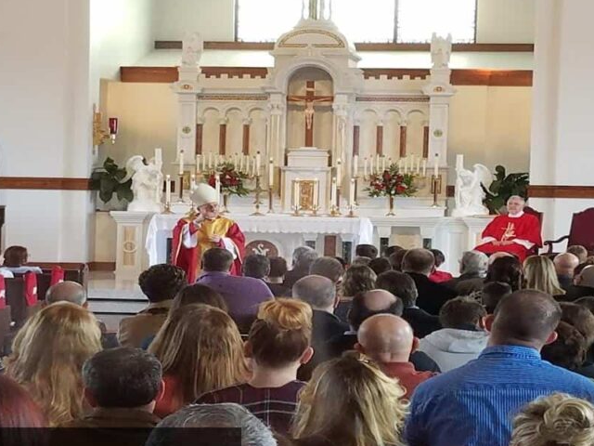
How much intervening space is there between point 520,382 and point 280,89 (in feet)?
43.1

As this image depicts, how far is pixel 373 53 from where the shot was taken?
1966 cm

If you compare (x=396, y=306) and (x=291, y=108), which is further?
(x=291, y=108)

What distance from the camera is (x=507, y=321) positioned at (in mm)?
4148

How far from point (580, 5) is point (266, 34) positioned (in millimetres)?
6231

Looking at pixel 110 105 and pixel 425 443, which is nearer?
pixel 425 443

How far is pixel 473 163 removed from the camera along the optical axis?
58.1 ft

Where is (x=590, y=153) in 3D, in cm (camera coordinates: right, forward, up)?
(400, 1568, 94)

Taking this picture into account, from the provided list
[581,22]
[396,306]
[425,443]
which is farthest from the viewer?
[581,22]

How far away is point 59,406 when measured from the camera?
3.91 meters

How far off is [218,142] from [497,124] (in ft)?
14.0

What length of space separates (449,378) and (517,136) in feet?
46.0

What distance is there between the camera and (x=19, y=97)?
1626 cm

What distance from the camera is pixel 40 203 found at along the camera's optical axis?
16284 millimetres

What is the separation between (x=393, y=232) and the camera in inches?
641

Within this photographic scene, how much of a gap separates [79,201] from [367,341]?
12455 mm

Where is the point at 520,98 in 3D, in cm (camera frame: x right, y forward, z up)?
(340, 1755, 190)

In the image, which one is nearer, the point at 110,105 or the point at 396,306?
the point at 396,306

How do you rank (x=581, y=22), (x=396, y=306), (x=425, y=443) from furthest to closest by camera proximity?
1. (x=581, y=22)
2. (x=396, y=306)
3. (x=425, y=443)

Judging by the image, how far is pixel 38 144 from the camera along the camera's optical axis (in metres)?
16.2

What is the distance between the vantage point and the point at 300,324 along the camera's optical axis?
16.2 ft

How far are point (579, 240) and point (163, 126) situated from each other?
6.99 m

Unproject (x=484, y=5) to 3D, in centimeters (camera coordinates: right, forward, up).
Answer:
(320, 1968, 372)
